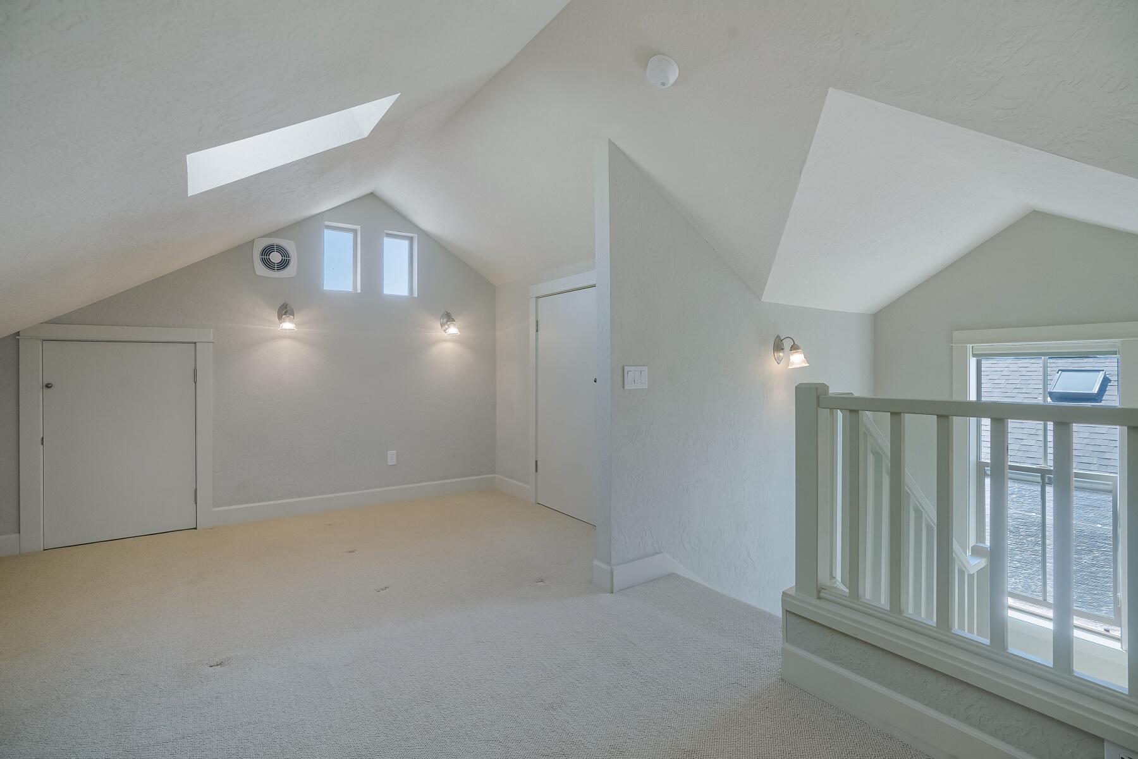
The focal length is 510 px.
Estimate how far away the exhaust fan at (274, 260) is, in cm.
369.7
